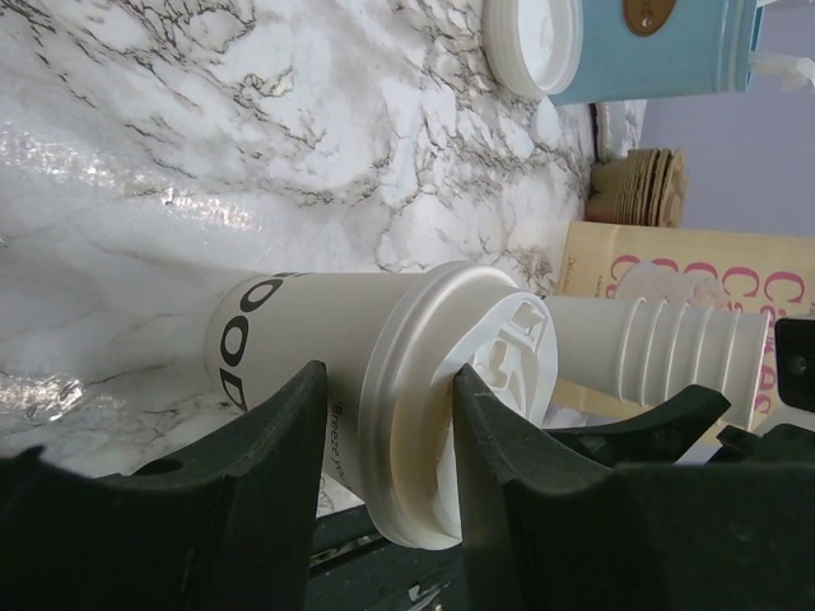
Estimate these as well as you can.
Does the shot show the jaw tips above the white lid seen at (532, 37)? No.
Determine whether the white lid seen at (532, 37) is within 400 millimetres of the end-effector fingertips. Yes.
